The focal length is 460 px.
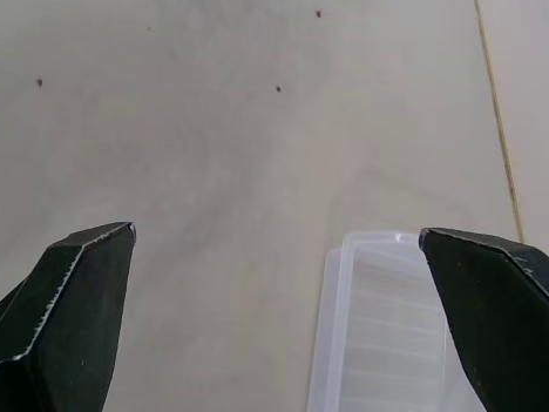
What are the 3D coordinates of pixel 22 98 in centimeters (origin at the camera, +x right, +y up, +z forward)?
(-9.5, 4.1, 16.6)

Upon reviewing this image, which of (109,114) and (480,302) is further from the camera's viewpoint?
(109,114)

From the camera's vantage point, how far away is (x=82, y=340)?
0.071 metres

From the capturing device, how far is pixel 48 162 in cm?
16.8

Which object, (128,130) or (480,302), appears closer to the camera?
(480,302)

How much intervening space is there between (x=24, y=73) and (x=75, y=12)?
0.036 m

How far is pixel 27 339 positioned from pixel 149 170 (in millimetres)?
137

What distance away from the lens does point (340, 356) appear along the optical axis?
22.3 centimetres

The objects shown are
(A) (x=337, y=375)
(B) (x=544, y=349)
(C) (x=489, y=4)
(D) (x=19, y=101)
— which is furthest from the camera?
(C) (x=489, y=4)

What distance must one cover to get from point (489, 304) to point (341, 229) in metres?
0.157

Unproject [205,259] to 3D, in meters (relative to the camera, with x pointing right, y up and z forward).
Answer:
(-0.030, -0.023, 0.198)

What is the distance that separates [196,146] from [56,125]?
59 mm

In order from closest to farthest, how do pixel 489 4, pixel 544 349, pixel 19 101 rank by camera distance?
1. pixel 544 349
2. pixel 19 101
3. pixel 489 4

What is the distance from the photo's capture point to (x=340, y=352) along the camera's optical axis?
224 mm

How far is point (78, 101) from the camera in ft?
0.584

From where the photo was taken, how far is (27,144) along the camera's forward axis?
0.165 m

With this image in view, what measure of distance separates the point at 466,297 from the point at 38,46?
0.564ft

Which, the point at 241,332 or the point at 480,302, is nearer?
the point at 480,302

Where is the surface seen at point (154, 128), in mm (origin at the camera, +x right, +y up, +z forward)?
(-52, 33, 195)

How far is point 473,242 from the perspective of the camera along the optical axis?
88mm

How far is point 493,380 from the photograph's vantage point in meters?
0.081

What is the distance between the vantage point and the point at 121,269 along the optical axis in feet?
0.315

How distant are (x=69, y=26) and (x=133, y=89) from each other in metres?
0.035
